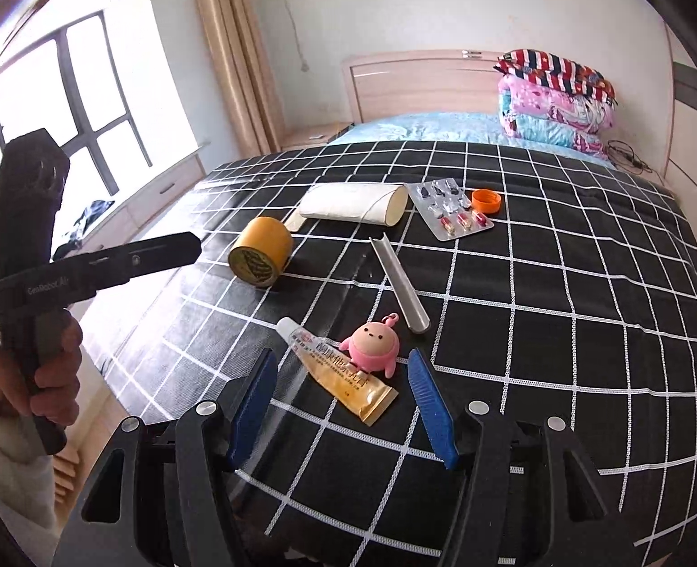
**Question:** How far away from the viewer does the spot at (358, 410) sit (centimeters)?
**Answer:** That's 14.2 cm.

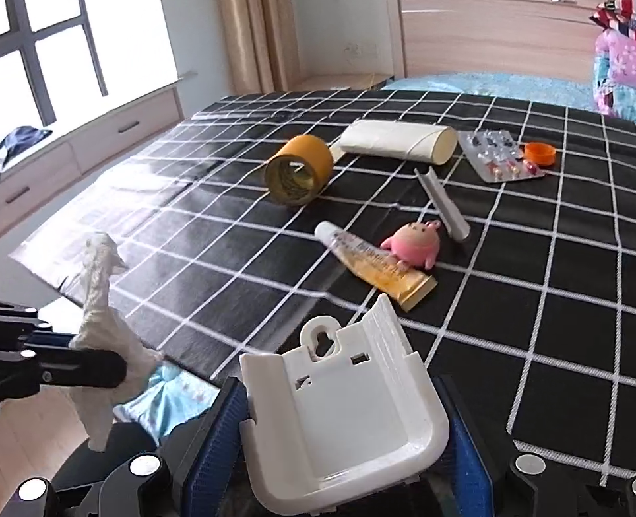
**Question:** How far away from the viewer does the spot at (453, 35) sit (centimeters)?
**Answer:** That's 172.3 cm.

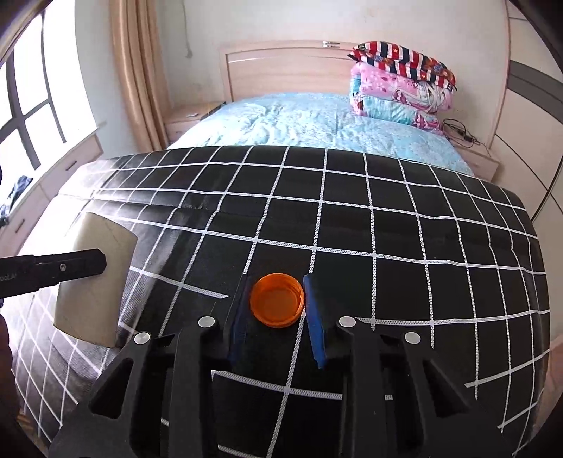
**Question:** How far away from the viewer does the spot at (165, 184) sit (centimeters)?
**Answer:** That's 23.8 cm.

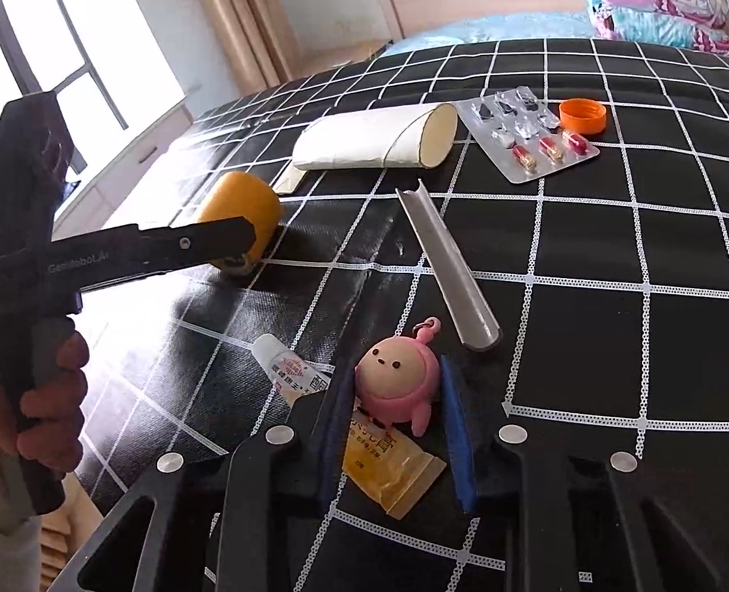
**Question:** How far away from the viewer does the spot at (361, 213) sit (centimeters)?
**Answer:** That's 20.1 cm.

